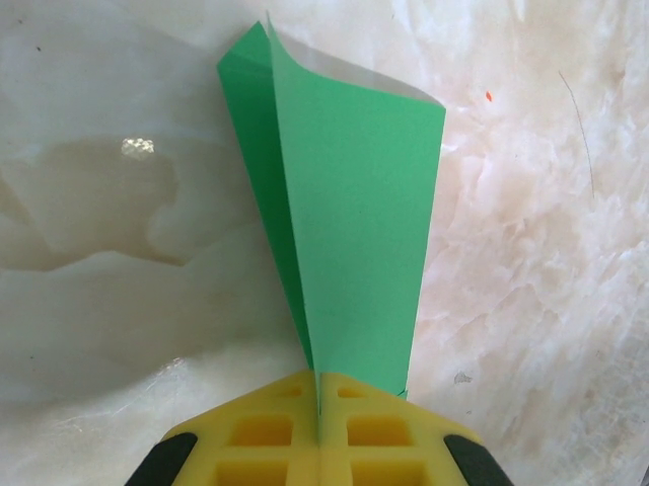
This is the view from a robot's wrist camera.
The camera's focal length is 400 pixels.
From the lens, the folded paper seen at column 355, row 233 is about 12 cm away.
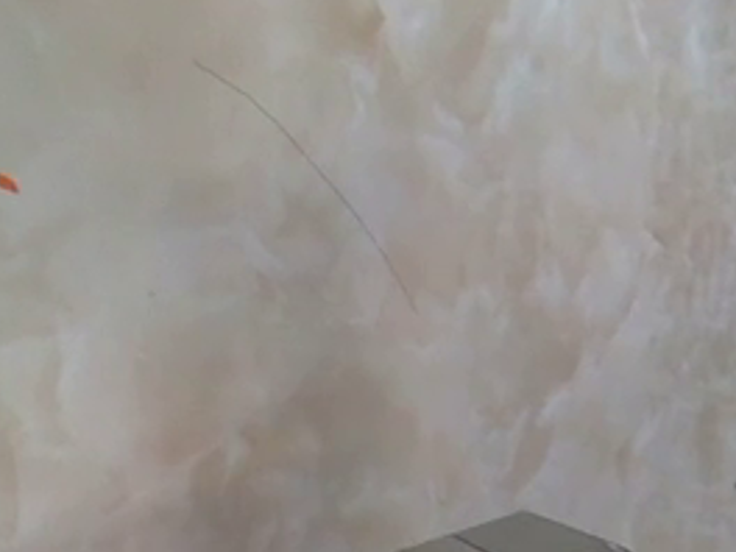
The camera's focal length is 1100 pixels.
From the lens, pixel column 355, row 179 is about 21 cm away.
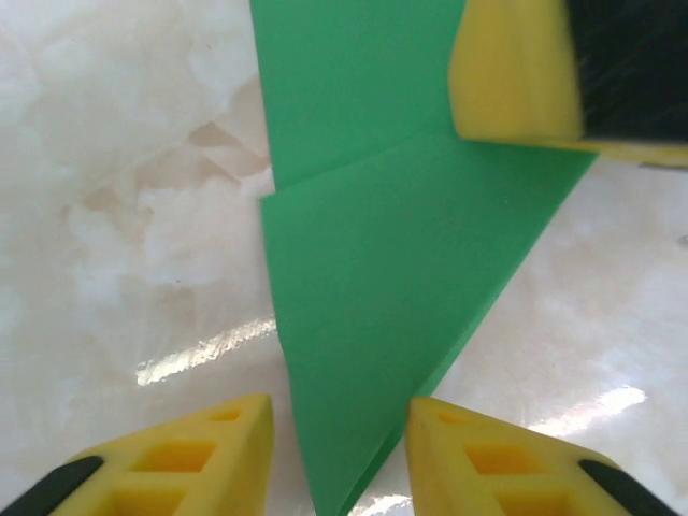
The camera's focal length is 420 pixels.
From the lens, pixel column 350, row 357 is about 12 cm away.
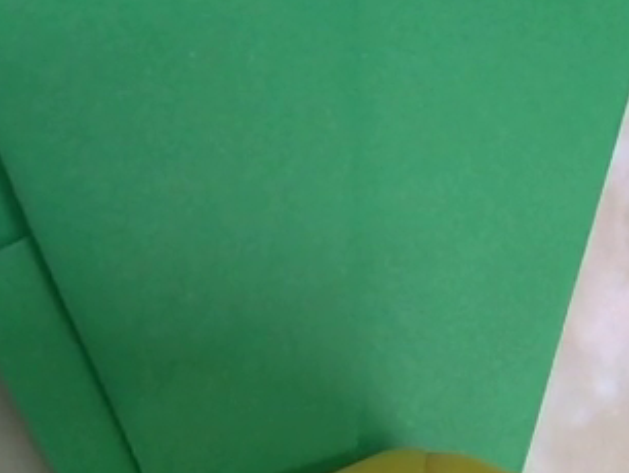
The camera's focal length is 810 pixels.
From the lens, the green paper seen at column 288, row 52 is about 9 cm away.
